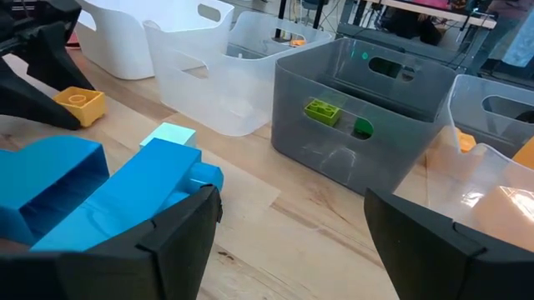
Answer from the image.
Q1. For someone facing the lens head-on, which arm, left or right, would have to reach across their body to touch the blue bricks at [125, 187]?
A1. left

Q2. Would a depth camera at this viewpoint give the brick at [79, 105] a greater depth reading than the blue bricks at [125, 187]?
A2. yes

